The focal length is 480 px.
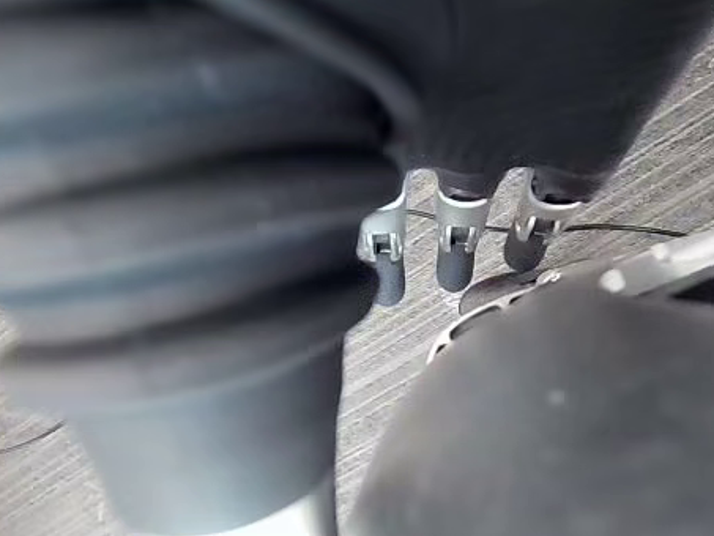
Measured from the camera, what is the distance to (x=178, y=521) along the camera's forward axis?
57 mm

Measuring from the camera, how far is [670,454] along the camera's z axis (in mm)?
84

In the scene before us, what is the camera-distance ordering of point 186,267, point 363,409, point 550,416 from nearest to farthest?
point 186,267
point 550,416
point 363,409

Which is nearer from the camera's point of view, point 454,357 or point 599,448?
point 599,448

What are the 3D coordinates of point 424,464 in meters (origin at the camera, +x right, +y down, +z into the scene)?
(0.015, 0.044, 0.101)

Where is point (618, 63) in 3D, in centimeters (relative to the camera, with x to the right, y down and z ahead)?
(3.3, -2.6, 6.1)

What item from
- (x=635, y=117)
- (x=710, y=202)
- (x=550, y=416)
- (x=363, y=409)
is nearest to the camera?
(x=635, y=117)

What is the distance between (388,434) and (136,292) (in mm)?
88

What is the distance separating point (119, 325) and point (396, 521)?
63 mm

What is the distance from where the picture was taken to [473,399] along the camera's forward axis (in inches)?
4.40

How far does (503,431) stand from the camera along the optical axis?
101 mm

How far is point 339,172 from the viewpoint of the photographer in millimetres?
52

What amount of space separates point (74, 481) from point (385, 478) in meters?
1.00

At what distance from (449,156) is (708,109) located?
2.137 feet

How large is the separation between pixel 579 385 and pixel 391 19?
0.09m

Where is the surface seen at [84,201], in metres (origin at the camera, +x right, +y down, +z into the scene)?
(-0.024, -0.006, 0.045)

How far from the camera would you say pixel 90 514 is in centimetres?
88.6

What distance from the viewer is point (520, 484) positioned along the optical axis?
0.09 metres

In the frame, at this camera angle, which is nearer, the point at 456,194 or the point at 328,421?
the point at 328,421

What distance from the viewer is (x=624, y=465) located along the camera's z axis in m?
0.09

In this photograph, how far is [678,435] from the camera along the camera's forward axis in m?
0.09

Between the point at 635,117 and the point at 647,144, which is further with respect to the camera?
the point at 647,144

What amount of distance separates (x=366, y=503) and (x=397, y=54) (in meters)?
0.09
